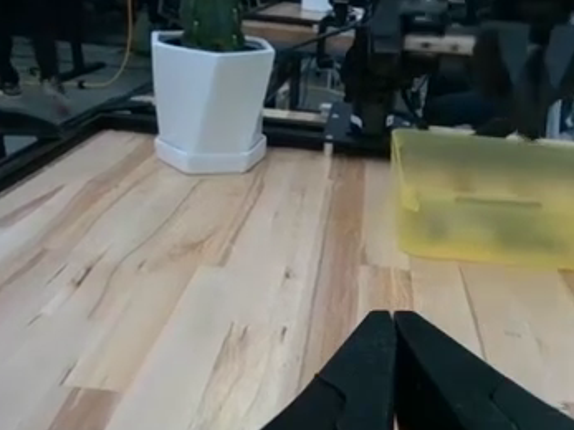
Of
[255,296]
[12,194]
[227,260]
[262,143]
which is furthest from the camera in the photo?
[262,143]

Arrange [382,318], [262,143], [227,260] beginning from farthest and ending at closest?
[262,143] → [227,260] → [382,318]

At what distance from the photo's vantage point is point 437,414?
0.228ft

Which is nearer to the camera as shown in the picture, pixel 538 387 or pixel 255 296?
pixel 538 387

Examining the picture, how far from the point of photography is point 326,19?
6.728ft

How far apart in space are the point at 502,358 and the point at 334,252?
0.178m

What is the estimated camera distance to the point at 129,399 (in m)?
0.314

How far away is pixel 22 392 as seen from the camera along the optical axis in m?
0.318

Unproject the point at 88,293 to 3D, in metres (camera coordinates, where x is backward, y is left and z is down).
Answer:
(-0.410, 0.144, 0.058)

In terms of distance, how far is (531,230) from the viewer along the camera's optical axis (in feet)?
1.494

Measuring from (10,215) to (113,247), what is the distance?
4.58 inches

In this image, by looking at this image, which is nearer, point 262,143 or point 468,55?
point 468,55

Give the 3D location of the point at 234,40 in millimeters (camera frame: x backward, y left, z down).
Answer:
(-613, 56, -192)

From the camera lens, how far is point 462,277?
0.448 metres

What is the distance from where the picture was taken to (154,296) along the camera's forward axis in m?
0.409

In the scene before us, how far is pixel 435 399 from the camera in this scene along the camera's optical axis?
6.9 cm

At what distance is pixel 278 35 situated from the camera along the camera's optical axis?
1.978 m

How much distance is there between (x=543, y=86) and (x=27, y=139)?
0.576 meters

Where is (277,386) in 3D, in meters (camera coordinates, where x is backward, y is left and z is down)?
(-0.325, 0.005, 0.105)

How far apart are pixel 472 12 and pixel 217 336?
11.29 inches

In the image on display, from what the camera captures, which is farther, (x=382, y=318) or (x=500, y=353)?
(x=500, y=353)

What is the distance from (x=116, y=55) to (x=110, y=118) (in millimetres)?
4408

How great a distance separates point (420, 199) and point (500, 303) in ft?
0.362
